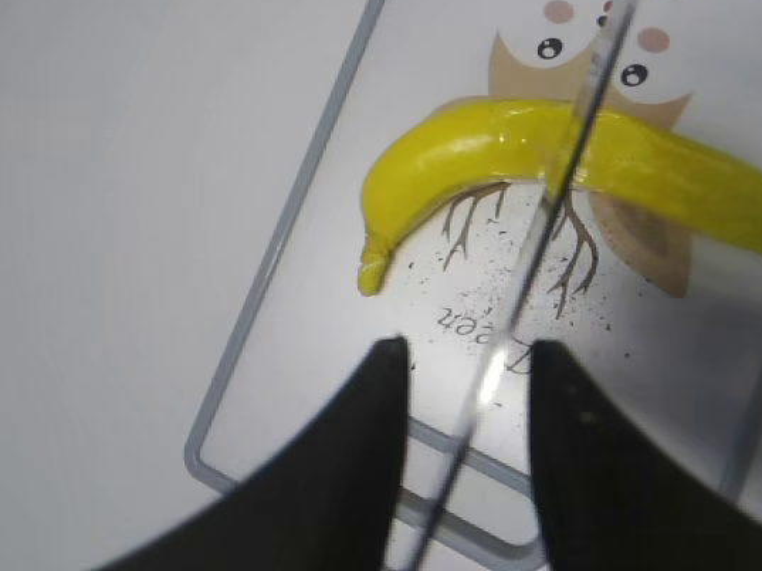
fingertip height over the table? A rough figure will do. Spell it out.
one hundred eighty-seven millimetres
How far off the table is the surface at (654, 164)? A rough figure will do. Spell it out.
thirty-six millimetres
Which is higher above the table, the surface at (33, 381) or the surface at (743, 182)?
the surface at (743, 182)
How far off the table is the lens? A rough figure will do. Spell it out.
three hundred seven millimetres
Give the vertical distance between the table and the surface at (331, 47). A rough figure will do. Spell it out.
zero millimetres
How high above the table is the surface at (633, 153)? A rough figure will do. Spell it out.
thirty-seven millimetres
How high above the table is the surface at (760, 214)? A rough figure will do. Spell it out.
thirty-four millimetres
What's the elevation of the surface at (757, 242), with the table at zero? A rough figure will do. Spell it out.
thirty millimetres
